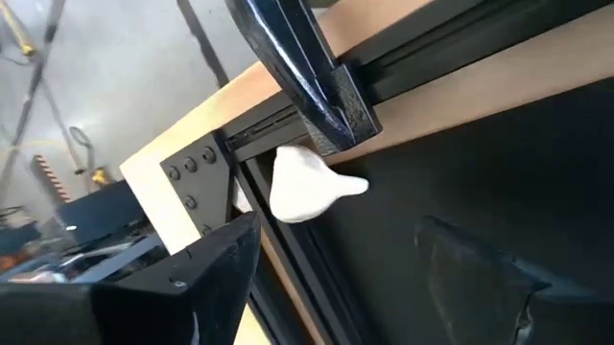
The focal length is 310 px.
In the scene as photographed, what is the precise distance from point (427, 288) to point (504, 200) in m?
0.060

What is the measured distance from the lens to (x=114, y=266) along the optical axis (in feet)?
3.902

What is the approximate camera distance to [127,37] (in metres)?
1.639

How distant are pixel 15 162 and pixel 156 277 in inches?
179.92

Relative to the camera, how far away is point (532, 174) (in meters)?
0.106

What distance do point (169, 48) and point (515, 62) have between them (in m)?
1.678

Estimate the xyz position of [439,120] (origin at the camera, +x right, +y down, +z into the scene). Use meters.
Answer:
(0.048, -0.020, 0.114)

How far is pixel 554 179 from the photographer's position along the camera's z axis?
0.338 feet

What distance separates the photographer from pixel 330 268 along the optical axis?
0.171 metres

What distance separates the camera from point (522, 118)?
101 mm

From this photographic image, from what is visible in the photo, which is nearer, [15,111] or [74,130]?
[74,130]

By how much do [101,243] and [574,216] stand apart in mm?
1933

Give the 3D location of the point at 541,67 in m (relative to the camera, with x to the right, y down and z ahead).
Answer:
(0.069, -0.032, 0.091)

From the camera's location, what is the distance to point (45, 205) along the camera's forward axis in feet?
10.836

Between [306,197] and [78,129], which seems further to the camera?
[78,129]

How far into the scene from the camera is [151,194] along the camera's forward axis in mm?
269

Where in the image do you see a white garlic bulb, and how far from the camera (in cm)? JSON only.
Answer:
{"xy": [304, 184], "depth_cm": 13.3}

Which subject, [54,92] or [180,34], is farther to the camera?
[54,92]
